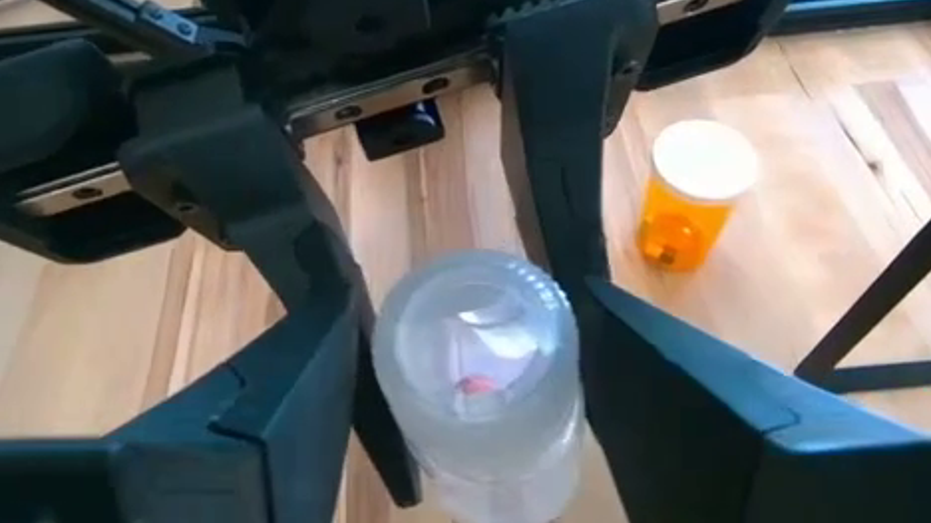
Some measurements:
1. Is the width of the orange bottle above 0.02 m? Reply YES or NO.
YES
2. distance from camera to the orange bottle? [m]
0.287 m
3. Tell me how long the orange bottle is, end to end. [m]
0.074 m
